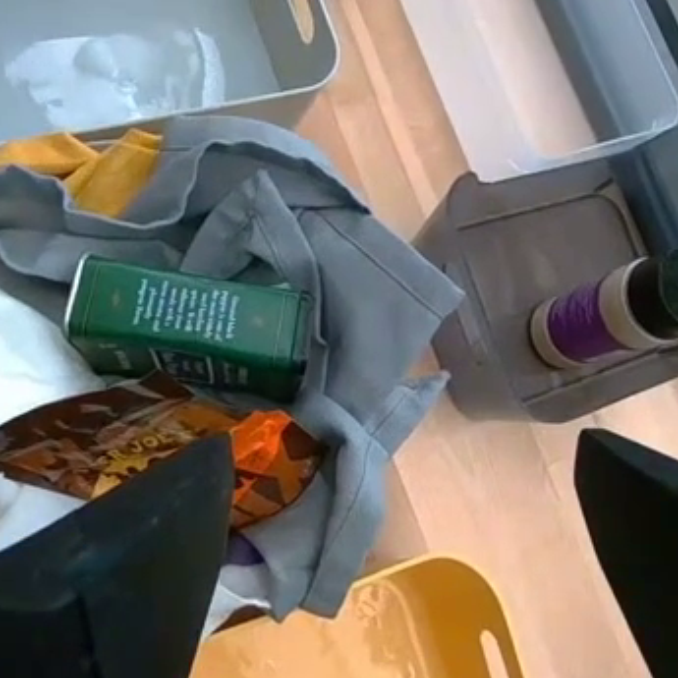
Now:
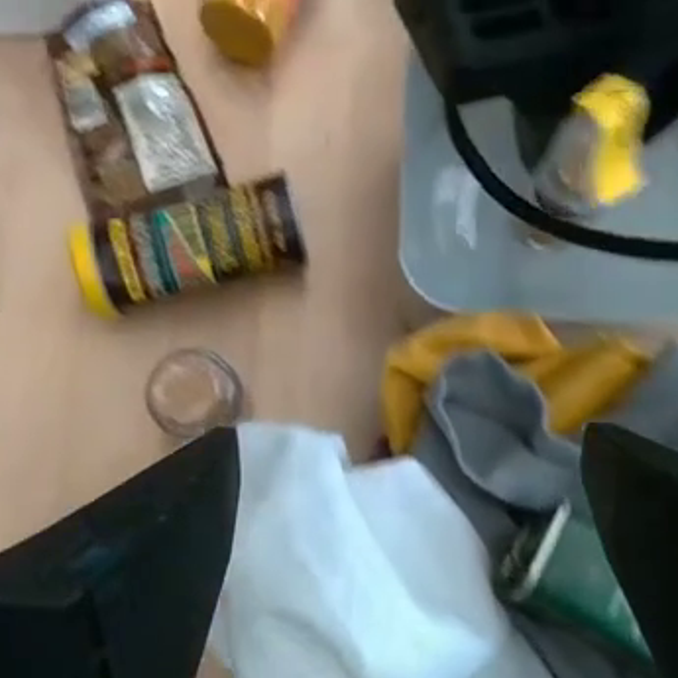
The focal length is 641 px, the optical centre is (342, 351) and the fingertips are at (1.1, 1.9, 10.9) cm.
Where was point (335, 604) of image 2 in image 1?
out of view
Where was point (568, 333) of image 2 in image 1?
[101, 140]
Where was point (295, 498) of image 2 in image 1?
out of view
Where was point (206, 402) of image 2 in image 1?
out of view
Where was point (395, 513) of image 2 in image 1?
out of view
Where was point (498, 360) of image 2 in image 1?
[24, 170]
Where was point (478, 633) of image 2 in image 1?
[52, 382]
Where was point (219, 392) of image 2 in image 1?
out of view
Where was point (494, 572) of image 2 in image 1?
[63, 337]
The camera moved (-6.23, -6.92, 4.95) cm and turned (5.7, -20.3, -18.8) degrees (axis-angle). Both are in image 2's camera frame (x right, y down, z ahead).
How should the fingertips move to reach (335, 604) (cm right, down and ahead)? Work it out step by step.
Same point in image 1: out of view, so can't triangulate
Estimated depth ≈ 17.8 cm
Right of the camera = (x - centre x) · depth / focal length = (335 - 342) · 17.8 / 641 = -0.2 cm
Down from the camera = (y - centre y) · depth / focal length = (604 - 351) · 17.8 / 641 = 7.0 cm
Offset = (right, down, depth) - fingertips = (-0.2, 7.0, 17.8) - (1.1, 1.9, 10.9) = (-1.3, 5.1, 6.9) cm
Is that point where the fingertips would close? no
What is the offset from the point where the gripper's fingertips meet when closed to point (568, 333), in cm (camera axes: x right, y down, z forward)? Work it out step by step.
Same point in image 1: (101, 140)
Lens distortion: small
Corrected for the turn = (101, 140) rotated by (-5.7, 20.3, 18.8) degrees = (402, 191)
Parallax in x = 402 - 568 = -166 px
Pixels from centre = 402 - 342 = 60 px
Depth = (focal length · move right - pixels from centre · move ahead) / parallax = (641 · (-6.23) - 60 · 4.95) / (-166) = (-3993.43 - 297) / (-166) = -4290.43 / (-166) = 25.8 cm
Right of the camera = (x - centre x) · depth / focal length = (568 - 342) · 25.8 / 641 = 9.1 cm
Down from the camera = (y - centre y) · depth / focal length = (333 - 351) · 25.8 / 641 = -0.7 cm
Offset = (right, down, depth) - fingertips = (9.1, -0.7, 25.8) - (1.1, 1.9, 10.9) = (8.0, -2.6, 14.9) cm
Is that point where the fingertips would close? no
